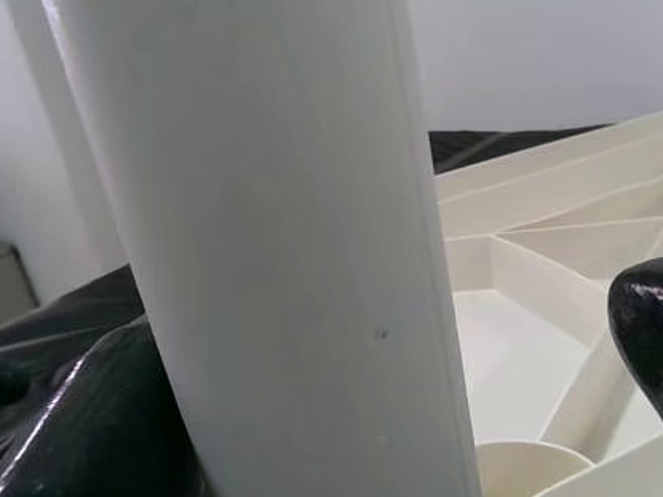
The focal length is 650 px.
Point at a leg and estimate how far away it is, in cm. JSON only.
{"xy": [277, 226], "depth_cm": 6.1}
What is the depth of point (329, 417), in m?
0.066
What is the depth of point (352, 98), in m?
0.061
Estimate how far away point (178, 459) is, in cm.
7.0
